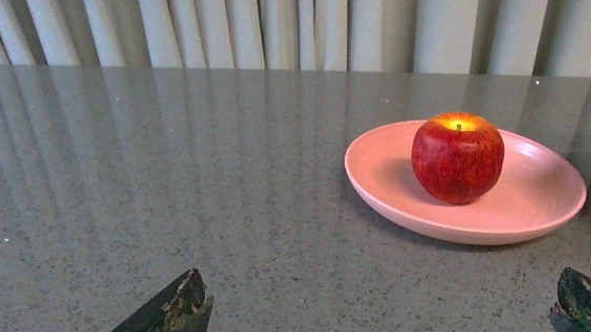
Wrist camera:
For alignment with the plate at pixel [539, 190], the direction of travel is right.
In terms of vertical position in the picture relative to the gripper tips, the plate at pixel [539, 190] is further up.
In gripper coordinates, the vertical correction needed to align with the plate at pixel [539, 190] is 4 inches down.
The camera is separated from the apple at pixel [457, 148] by 12 inches.
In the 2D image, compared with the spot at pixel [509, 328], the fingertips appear higher.
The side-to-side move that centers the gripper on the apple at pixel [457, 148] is 3 inches to the right.
